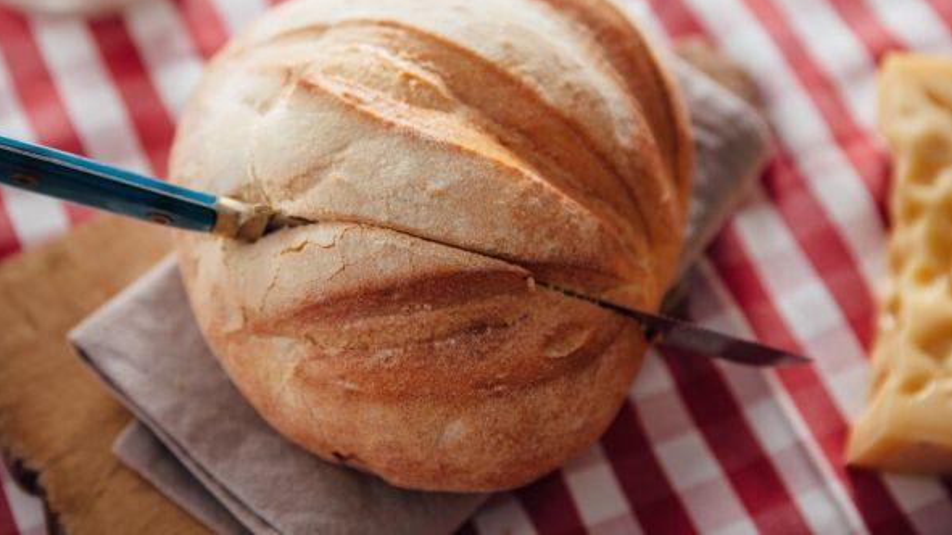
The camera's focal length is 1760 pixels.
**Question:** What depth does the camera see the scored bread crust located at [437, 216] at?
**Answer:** 52.6 cm

